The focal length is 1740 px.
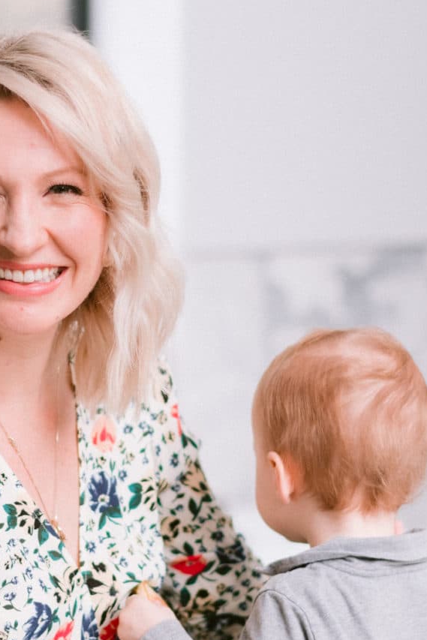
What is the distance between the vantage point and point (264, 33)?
335 cm

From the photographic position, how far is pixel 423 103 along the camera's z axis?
11.7ft

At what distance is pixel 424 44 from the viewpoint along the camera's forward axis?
355cm

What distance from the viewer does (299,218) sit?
3.42 metres

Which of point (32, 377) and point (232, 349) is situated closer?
point (32, 377)

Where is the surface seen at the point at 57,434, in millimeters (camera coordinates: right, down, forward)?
(-129, 95, 1438)

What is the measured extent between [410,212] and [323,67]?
366 mm

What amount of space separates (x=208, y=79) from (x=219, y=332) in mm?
473

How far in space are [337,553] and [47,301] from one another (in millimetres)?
290

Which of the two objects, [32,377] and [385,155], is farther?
[385,155]

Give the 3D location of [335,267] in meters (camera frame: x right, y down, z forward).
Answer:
(0.24, -0.10, 3.49)

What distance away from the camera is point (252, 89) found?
11.0ft

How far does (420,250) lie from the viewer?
3610 mm

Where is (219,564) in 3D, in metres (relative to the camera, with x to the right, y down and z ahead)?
(0.01, 0.21, 1.51)

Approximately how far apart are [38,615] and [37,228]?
0.96 feet

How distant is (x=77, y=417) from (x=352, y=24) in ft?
7.01

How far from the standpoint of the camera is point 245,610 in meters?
1.48

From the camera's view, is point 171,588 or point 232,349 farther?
point 232,349

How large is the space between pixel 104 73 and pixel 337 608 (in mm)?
438

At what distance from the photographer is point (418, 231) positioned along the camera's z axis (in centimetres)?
360

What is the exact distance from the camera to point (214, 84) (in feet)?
10.8
